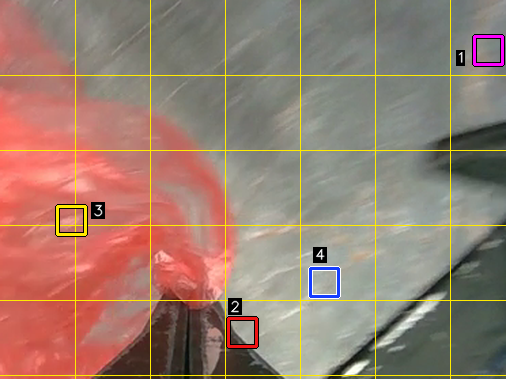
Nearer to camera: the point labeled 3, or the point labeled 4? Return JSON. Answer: {"answer": "point labeled 3"}
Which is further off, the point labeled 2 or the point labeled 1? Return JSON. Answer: {"answer": "point labeled 1"}
